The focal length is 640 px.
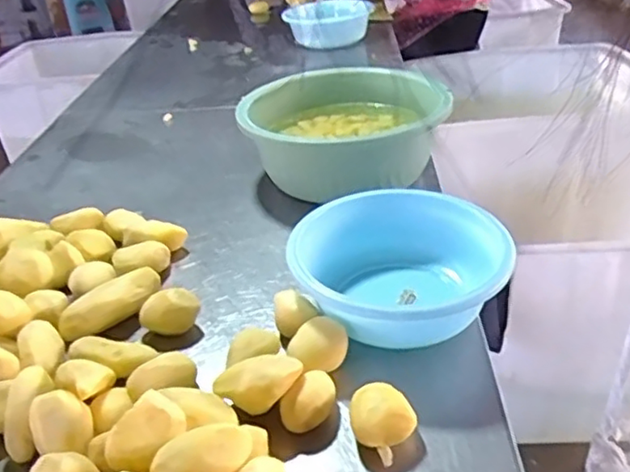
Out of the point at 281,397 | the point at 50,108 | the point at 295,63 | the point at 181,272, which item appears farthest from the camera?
the point at 50,108

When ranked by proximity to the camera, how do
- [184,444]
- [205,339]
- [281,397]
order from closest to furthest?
[184,444]
[281,397]
[205,339]

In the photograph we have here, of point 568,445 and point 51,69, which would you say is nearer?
point 568,445

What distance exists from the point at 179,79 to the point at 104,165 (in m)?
0.575

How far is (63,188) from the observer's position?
4.235ft

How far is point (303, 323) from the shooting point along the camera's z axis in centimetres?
78.8

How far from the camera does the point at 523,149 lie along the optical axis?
1.940 meters

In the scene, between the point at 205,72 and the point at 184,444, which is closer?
the point at 184,444

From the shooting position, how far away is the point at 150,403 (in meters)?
0.633

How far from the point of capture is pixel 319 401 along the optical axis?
27.41 inches

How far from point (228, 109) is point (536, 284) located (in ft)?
2.696

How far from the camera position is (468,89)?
2682 mm

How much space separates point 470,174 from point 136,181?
1.030 metres

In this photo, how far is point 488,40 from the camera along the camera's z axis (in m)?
2.729

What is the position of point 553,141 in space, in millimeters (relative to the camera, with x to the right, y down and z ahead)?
(722, -285, 1946)

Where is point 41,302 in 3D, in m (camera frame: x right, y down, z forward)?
(-0.376, 0.092, 0.885)

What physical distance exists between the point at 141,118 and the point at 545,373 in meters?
1.127

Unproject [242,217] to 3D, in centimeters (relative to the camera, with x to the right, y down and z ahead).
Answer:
(-12.8, -3.3, 112.9)

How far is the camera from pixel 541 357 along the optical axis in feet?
4.766

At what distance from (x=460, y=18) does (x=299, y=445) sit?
2.115 metres

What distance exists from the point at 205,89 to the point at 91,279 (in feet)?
3.156

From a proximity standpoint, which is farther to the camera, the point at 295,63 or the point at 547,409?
the point at 295,63

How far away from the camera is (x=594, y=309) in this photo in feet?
4.589
